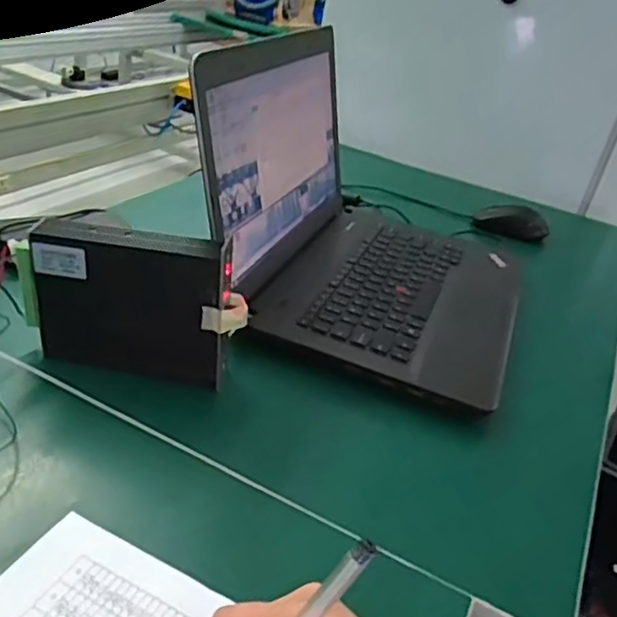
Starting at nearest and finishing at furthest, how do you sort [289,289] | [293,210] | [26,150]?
1. [289,289]
2. [293,210]
3. [26,150]

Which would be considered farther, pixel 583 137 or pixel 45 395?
pixel 583 137

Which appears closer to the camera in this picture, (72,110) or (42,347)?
(42,347)

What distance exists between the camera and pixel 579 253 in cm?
90.4

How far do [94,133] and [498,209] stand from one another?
4.210 feet

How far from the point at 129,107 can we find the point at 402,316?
143.1cm

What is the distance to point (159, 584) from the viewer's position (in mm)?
372

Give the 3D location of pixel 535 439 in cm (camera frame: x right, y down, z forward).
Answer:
(18.9, 10.9, 54.2)

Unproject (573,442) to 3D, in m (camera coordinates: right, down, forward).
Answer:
(0.218, 0.110, 0.535)

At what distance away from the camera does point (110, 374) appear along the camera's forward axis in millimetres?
528

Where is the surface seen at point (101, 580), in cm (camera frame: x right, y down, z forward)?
(-11.7, 15.4, 36.9)

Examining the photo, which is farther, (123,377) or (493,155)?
(493,155)

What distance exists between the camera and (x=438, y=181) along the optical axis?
101.6cm

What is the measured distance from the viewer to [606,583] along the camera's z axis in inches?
53.01

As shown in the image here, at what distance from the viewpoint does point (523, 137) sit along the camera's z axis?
1237 millimetres

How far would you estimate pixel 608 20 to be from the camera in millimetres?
1066

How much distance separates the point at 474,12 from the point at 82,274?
1037 millimetres

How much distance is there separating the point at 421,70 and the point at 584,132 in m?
0.37

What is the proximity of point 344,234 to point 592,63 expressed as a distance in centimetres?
62.8

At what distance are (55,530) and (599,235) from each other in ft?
2.75

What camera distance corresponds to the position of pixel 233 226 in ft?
1.92

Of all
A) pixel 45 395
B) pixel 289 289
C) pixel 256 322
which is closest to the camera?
pixel 45 395

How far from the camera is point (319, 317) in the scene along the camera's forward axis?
2.016ft
